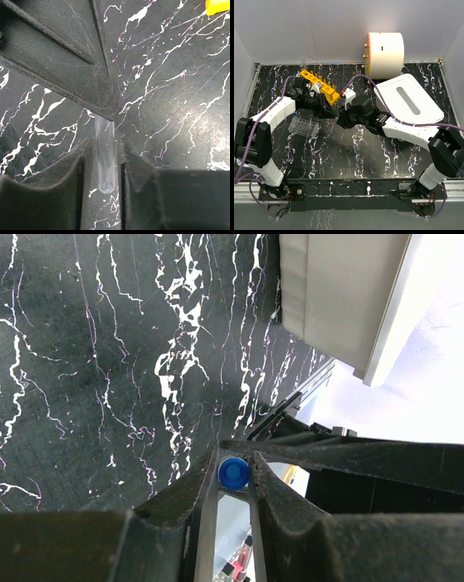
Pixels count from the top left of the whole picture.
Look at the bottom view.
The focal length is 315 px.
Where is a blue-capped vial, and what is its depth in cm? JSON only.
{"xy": [234, 473], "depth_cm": 12.8}
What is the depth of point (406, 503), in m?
0.166
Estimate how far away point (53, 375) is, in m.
0.197
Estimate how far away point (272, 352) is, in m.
0.466
